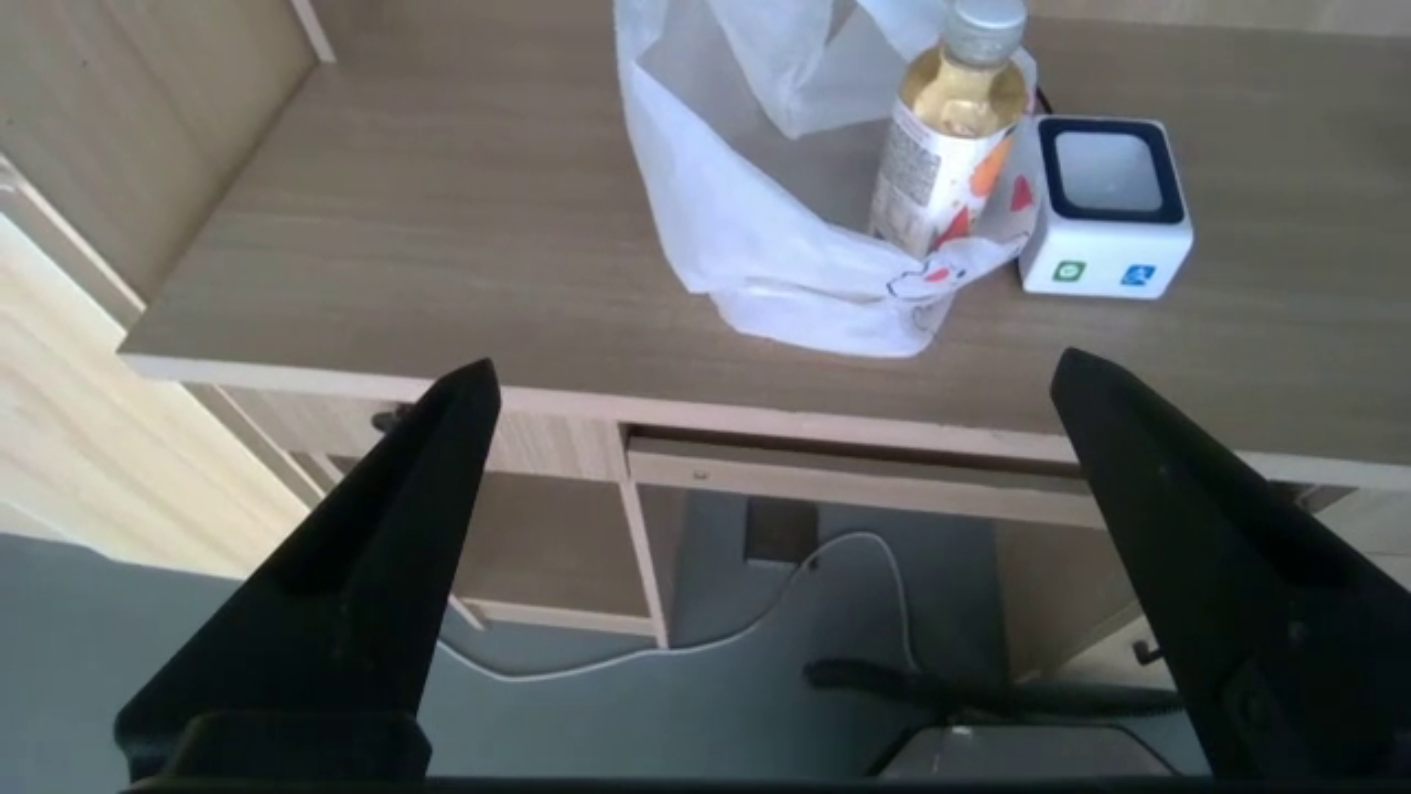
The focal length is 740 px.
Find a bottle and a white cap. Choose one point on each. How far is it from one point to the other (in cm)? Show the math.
Bottle: pixel (962, 100), depth ≈ 38.7 cm
White cap: pixel (982, 34), depth ≈ 36.1 cm
Difference in the image plane ≈ 2.2 cm
Depth difference = 38.7 - 36.1 = 2.6 cm
Total distance = sqrt(difference in the image plane^2 + depth difference^2) = sqrt(2.2^2 + 2.6^2) = 3.4 cm
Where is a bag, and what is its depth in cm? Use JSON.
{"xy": [761, 80], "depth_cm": 54.6}
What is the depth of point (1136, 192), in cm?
46.5
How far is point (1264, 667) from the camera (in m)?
0.081
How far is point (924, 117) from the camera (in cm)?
39.9
